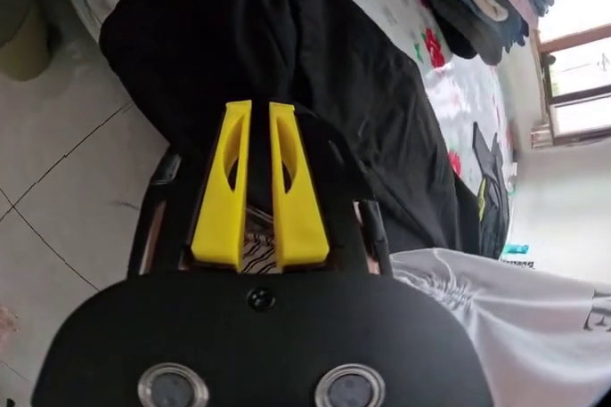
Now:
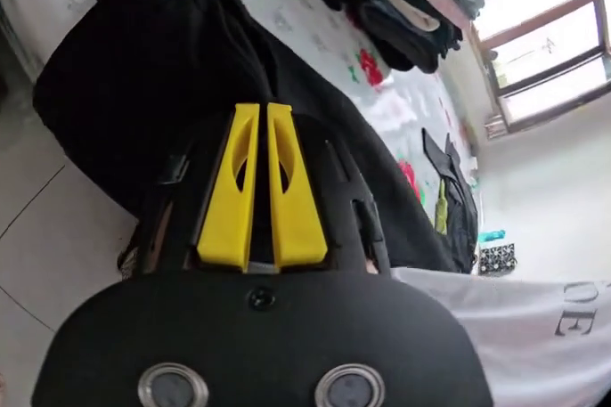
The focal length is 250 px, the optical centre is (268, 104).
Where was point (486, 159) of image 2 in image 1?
[526, 168]
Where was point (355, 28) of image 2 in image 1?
[423, 6]
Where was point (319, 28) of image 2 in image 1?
[389, 1]
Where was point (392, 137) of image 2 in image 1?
[446, 125]
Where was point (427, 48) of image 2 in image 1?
[493, 38]
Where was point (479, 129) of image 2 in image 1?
[525, 135]
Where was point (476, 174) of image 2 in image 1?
[514, 180]
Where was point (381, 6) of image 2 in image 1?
out of view
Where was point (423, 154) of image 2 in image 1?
[471, 148]
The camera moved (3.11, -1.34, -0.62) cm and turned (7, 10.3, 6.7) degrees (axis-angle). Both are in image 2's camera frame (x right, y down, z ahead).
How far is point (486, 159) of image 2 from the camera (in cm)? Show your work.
Same point in image 1: (526, 168)
Lens distortion: too large to triangulate
Depth by eye: about 201.2 cm
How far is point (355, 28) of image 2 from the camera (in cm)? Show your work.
Same point in image 1: (423, 6)
Lens distortion: too large to triangulate
Depth by eye: about 73.0 cm
